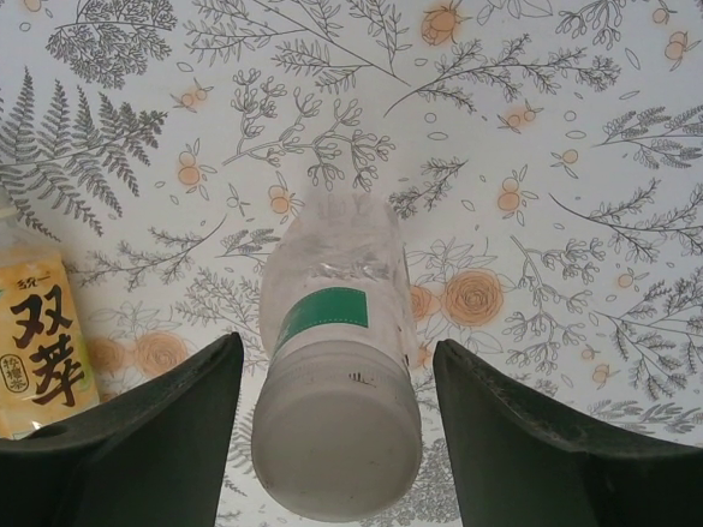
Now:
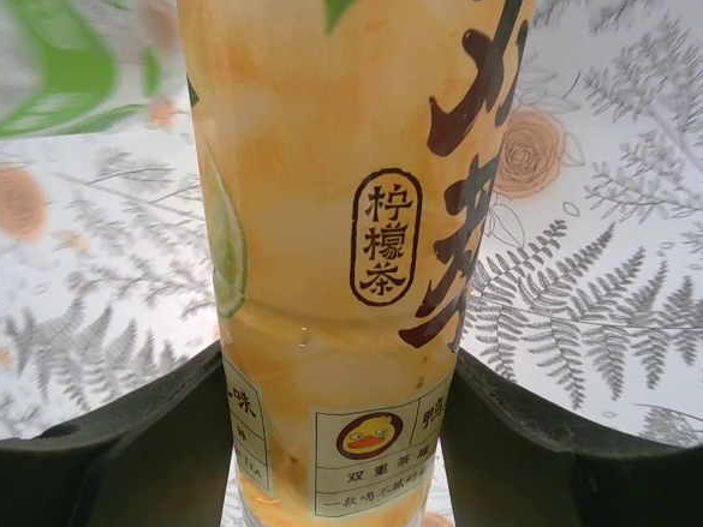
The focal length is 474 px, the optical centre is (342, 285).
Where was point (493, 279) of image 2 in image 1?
hidden
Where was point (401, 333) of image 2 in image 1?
moved
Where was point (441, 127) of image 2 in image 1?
moved
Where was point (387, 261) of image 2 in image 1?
moved
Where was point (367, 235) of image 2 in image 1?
moved
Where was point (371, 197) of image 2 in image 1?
moved
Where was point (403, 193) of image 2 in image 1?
moved
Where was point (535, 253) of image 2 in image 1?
hidden
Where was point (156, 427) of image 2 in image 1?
on the gripper
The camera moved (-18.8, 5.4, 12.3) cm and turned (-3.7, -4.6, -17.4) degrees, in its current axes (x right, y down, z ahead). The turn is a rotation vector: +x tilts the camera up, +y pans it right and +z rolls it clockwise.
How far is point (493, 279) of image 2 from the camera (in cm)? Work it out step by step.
In image 1: hidden, so can't triangulate
Depth ≈ 24.1 cm
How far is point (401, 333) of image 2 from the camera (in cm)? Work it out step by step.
In image 1: it moved, so can't triangulate
Depth ≈ 8.7 cm
